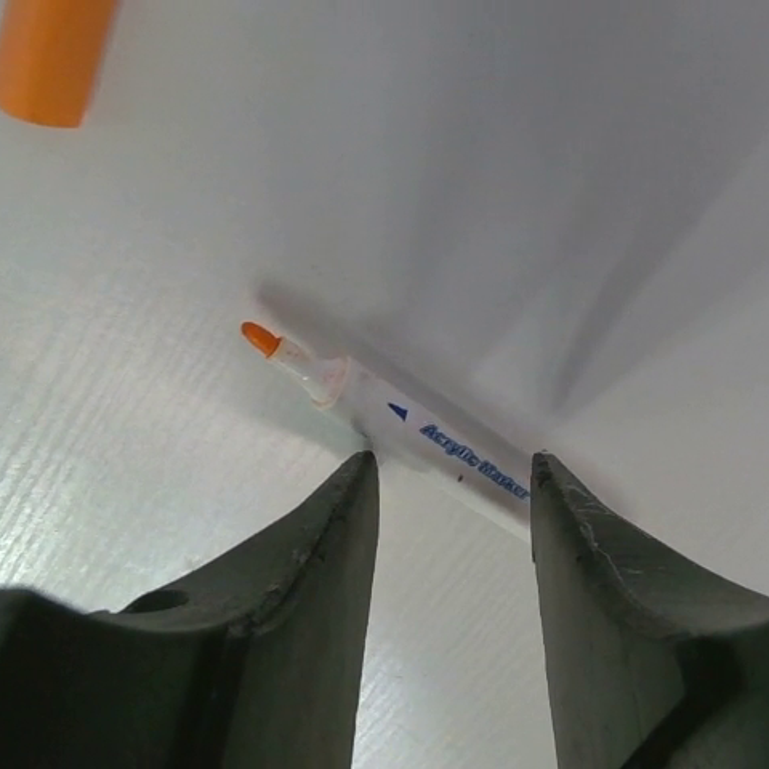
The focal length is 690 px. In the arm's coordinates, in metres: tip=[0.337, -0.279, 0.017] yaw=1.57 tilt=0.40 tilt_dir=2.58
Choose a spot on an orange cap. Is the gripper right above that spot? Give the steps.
Orange cap: pixel (53, 31)
Where the gripper would land: (451, 464)
Error right in the picture ≈ -0.056 m
Error up in the picture ≈ 0.087 m
Picture right, in the arm's axes = (cos(yaw), sin(yaw)) = (cos(1.57), sin(1.57)) = (0.001, 1.000)
Picture up, in the arm's axes = (-sin(yaw), cos(yaw)) = (-1.000, 0.001)
Move = error right × picture right + error up × picture up = -0.056 × (0.001, 1.000) + 0.087 × (-1.000, 0.001) = (-0.087, -0.056) m
New position = tip + move = (0.337, -0.279) + (-0.087, -0.056) = (0.250, -0.335) m
Length of the move = √((-0.087)² + (-0.056)²) = 0.103 m
Lined up (within 0.02 m)? 0.103 ≥ 0.02, so no
